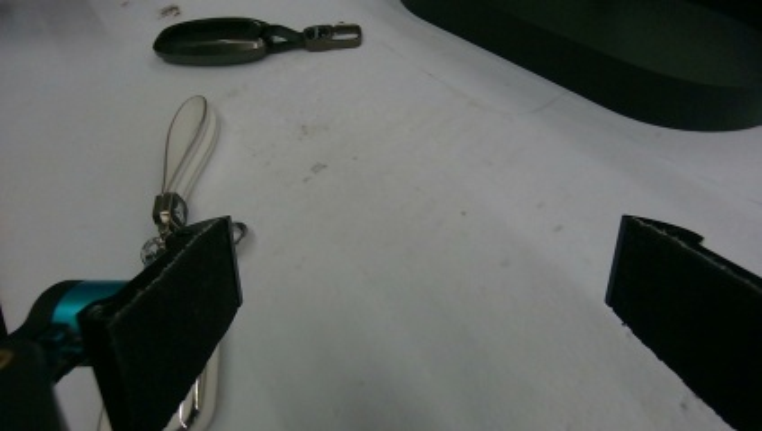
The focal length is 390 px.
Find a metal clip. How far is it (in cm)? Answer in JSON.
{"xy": [340, 36], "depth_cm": 27.8}
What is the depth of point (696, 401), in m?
0.139
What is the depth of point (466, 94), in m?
0.240
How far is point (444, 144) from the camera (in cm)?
21.8
